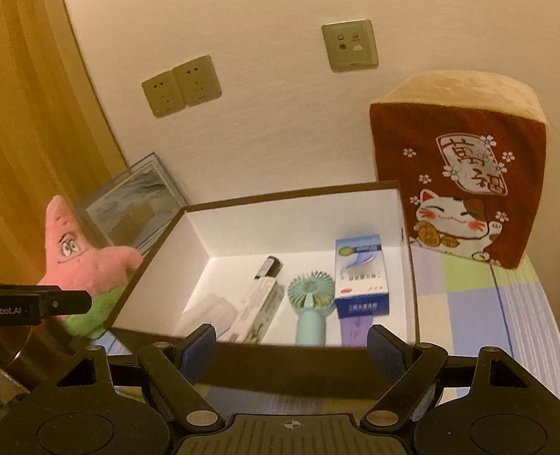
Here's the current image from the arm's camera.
- farther one between point column 349, row 249 and point column 368, row 158: point column 368, row 158
- farther one between point column 81, row 81 and point column 503, row 72: point column 81, row 81
- farther one between point column 247, row 318 and point column 166, row 224: point column 166, row 224
- point column 162, row 301 distance to camera: 42 cm
- point column 166, row 224 to point column 247, row 318 straight line: 38 cm
